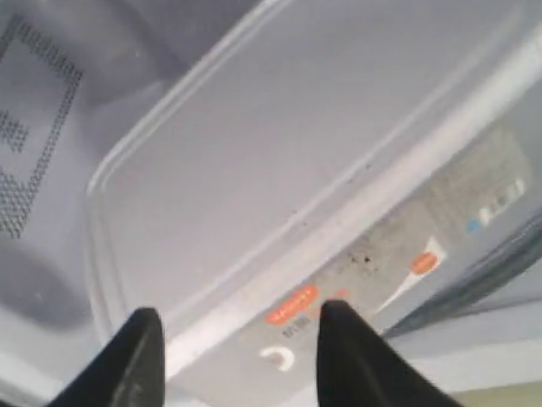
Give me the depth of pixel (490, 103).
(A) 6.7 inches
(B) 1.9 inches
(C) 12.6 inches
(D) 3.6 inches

(A) 6.7 inches

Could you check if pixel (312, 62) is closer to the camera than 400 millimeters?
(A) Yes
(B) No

(A) Yes

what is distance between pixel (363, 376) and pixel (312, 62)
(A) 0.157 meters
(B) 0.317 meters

(A) 0.157 meters

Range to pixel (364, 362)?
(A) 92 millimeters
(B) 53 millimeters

(A) 92 millimeters

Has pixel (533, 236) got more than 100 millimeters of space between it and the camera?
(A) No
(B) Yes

(B) Yes

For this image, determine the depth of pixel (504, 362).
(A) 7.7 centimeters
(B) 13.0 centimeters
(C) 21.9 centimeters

(C) 21.9 centimeters

